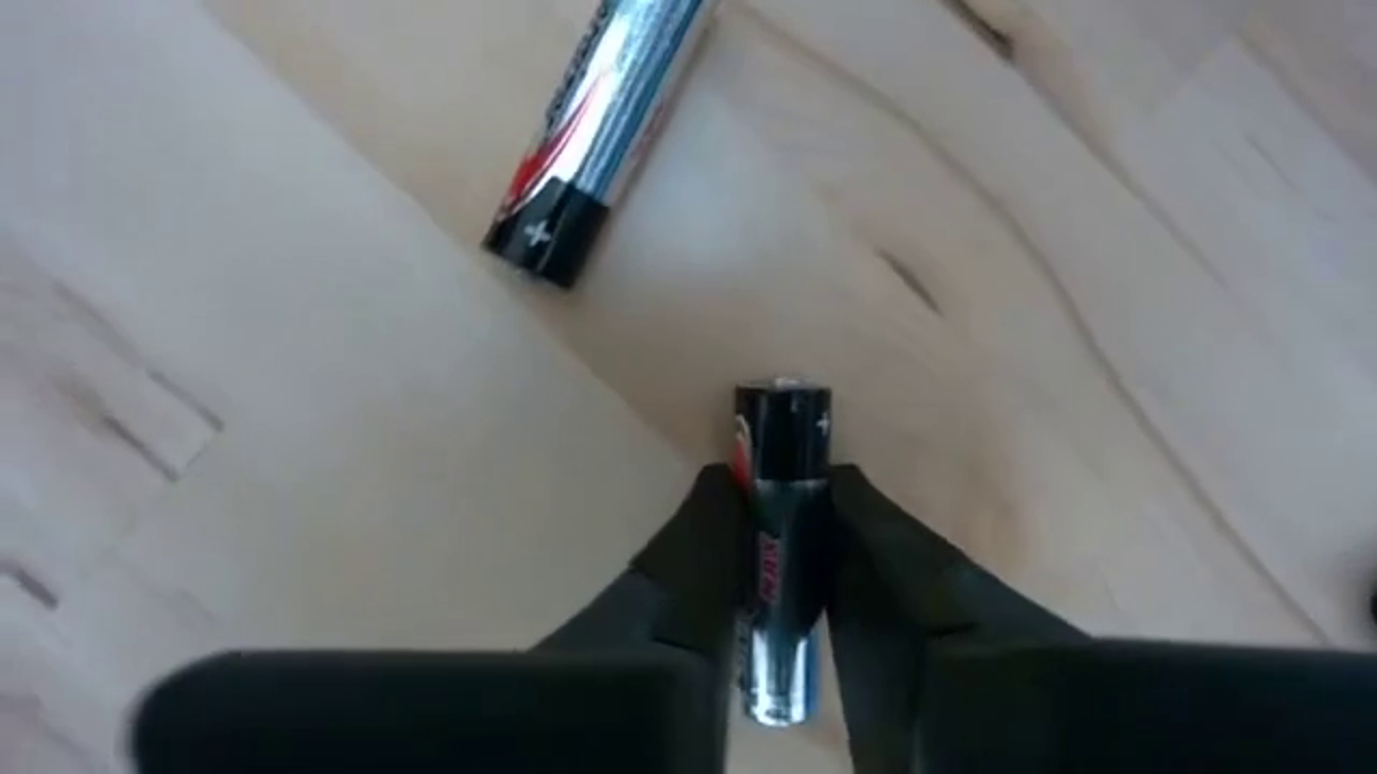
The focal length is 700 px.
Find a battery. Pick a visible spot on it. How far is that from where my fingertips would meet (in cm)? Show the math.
Where the fingertips would meet: pixel (767, 508), depth ≈ 10.9 cm
Battery: pixel (605, 115), depth ≈ 8.3 cm
Forward = object depth - fingertip depth = 8.3 - 10.9 = -2.6 cm
Right of the fingertips ≈ -2.2 cm
Down from the fingertips ≈ -5.2 cm
Total distance = √(forward² + right² + down²) = √((-2.6)² + (-2.2)² + (-5.2)²) = 6.2 cm
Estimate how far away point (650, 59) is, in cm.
8.3
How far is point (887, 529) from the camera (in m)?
0.082
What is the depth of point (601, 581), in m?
0.096
